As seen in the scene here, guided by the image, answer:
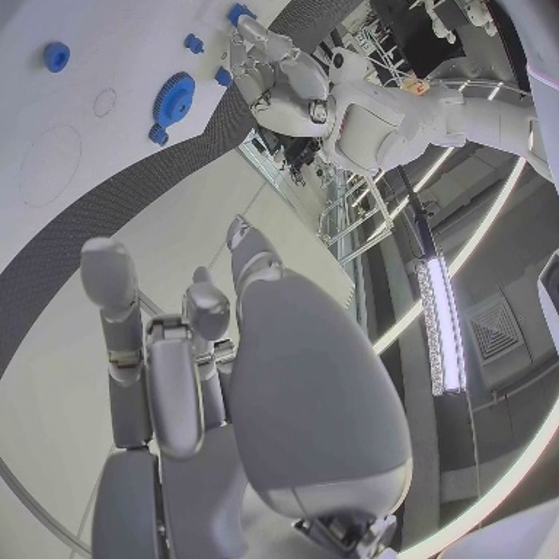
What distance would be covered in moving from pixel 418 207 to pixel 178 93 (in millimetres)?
836

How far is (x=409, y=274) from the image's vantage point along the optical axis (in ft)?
9.23

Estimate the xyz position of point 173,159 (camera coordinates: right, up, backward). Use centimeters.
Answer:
(-20.8, 20.1, -34.2)

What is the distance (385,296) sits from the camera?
10.095ft

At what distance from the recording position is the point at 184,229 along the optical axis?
1.04 meters

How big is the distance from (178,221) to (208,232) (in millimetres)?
192

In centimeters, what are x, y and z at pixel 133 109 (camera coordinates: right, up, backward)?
(-14.9, 15.1, -14.7)

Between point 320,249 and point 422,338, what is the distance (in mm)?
2093

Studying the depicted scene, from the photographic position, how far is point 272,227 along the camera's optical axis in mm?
1440

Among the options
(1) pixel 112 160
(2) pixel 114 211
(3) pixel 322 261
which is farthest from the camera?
(3) pixel 322 261

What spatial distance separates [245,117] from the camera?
543 mm

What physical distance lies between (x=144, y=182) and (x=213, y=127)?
0.20 m

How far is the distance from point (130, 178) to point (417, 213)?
89.8cm

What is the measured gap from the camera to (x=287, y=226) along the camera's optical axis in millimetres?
1510

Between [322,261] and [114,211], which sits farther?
[322,261]

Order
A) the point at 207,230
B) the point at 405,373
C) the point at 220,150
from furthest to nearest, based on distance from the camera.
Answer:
1. the point at 405,373
2. the point at 207,230
3. the point at 220,150

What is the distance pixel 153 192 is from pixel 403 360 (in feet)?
10.83

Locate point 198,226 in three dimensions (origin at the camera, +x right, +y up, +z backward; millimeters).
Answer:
(-472, 259, -1099)

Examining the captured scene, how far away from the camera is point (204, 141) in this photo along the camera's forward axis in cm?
42.3

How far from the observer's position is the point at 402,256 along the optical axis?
3063 millimetres

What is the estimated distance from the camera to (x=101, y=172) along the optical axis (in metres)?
0.16

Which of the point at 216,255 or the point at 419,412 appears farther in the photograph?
the point at 419,412

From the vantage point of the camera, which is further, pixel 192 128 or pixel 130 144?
pixel 192 128
